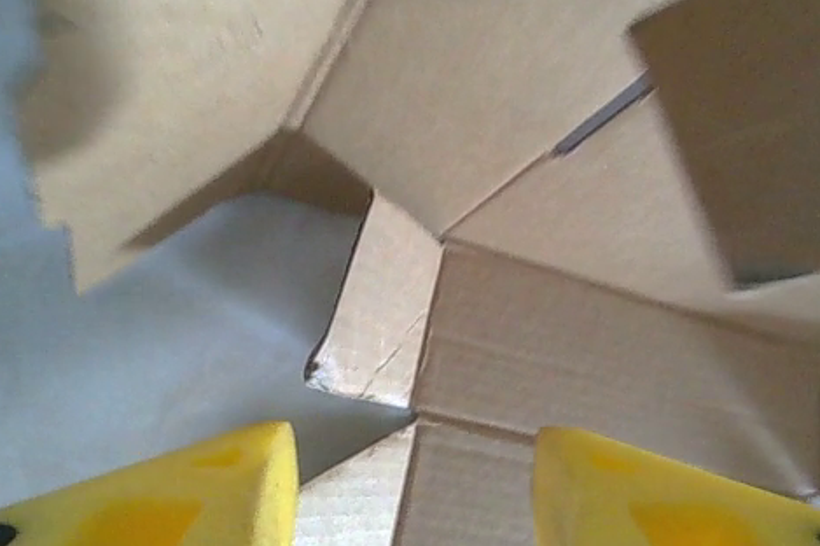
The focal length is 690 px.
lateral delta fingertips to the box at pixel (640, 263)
6.2 cm to the right

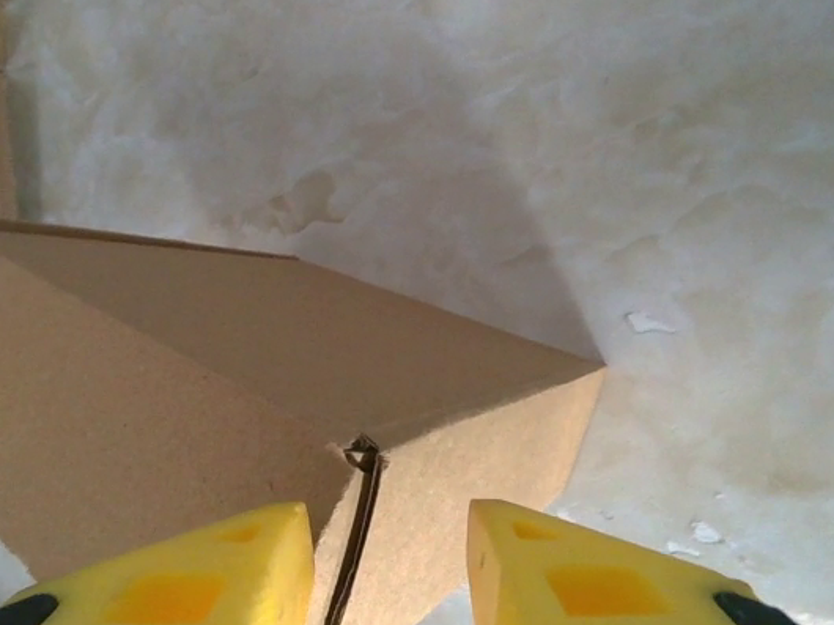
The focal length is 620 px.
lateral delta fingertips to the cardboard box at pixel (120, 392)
5.4 cm to the left

